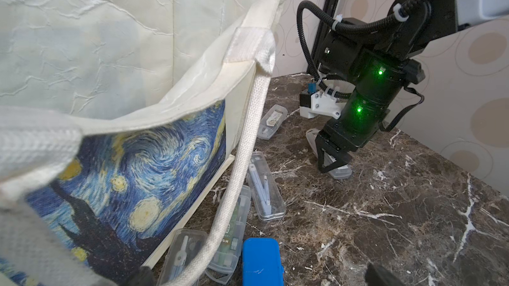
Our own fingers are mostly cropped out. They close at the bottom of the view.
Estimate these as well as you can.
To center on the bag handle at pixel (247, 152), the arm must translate left.
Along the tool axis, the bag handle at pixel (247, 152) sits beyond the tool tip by 12.3 cm.
